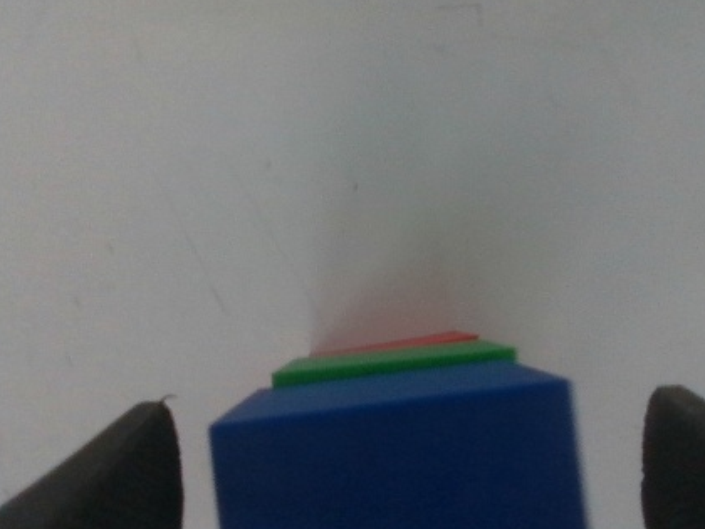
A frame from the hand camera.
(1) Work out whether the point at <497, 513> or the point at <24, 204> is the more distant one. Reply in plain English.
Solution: From the camera's viewpoint, the farther of the point at <497, 513> and the point at <24, 204> is the point at <24, 204>.
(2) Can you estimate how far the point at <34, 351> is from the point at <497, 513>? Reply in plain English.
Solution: Taking depth into account, the point at <497, 513> and the point at <34, 351> are 17 centimetres apart.
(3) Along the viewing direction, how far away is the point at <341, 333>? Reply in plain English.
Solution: Looking through the camera, the point at <341, 333> is about 25 centimetres away.
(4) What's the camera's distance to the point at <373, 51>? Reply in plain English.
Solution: From the viewpoint of this photo, the point at <373, 51> is 25 centimetres away.
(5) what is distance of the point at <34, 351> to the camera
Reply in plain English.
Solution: The z-distance from the camera to the point at <34, 351> is 25 centimetres.
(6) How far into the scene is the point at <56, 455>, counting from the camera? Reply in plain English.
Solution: From the look of it, the point at <56, 455> is 25 centimetres from the camera.
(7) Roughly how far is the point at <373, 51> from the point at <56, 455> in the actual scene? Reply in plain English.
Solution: Going straight from the point at <373, 51> to the point at <56, 455> covers 16 centimetres.
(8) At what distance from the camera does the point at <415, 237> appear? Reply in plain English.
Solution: The camera is separated from the point at <415, 237> by 25 centimetres.
